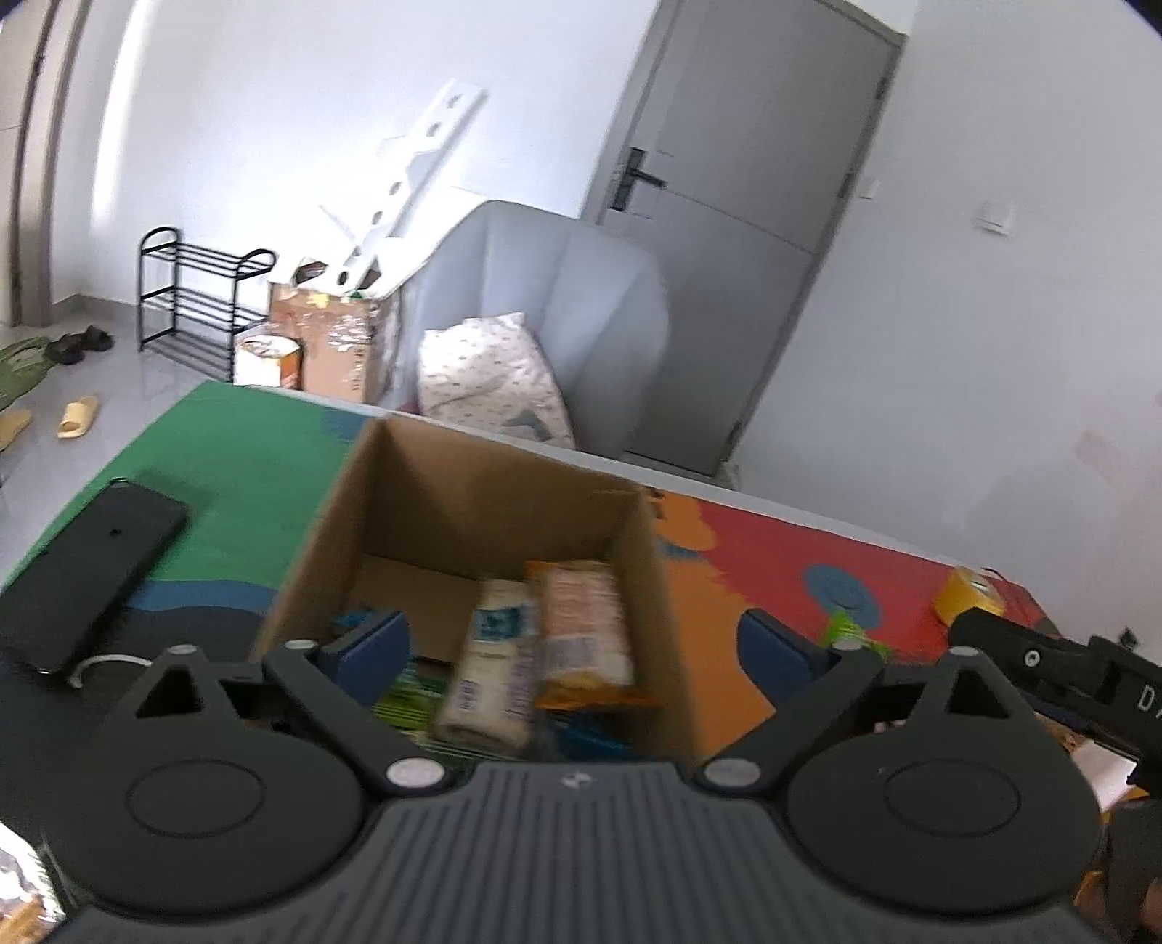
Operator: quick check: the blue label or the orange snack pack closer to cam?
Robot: The orange snack pack.
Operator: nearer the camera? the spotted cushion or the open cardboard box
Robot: The open cardboard box.
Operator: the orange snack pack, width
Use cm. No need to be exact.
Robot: 4 cm.
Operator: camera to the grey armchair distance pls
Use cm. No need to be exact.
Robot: 98 cm.
